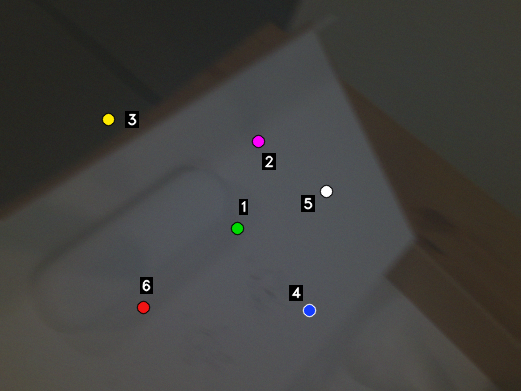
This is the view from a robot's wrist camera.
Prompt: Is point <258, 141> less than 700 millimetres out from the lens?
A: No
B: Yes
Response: B

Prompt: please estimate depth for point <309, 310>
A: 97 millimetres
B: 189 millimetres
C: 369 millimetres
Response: C

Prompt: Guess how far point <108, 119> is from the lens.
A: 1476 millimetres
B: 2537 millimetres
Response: A

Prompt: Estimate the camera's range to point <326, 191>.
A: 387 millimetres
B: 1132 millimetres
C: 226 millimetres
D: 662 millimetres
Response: A

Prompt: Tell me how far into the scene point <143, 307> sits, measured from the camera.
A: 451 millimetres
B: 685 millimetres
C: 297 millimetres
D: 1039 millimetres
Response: C

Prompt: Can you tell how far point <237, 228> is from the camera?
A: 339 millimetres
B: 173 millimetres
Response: A

